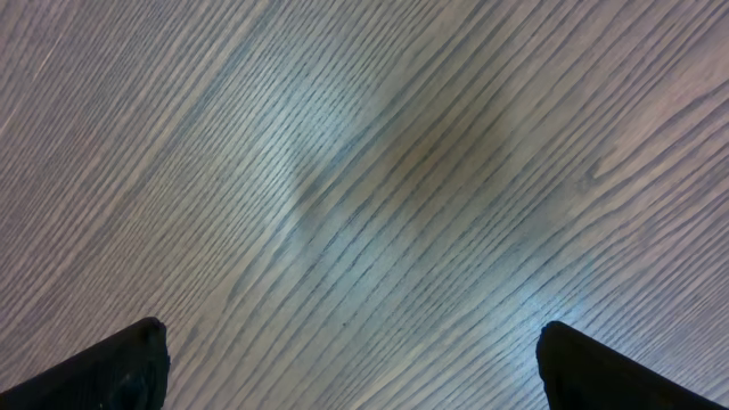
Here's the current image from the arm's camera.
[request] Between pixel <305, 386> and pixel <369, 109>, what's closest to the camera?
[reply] pixel <369, 109>
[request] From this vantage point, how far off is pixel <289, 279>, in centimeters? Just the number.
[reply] 23.7
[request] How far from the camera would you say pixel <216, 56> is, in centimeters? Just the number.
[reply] 21.1
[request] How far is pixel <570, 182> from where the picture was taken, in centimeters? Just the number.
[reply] 21.5
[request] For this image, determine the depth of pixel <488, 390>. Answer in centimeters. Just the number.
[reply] 24.5
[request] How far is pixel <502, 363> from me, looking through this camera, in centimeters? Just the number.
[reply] 24.1
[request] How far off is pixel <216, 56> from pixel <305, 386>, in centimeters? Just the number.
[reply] 21.9
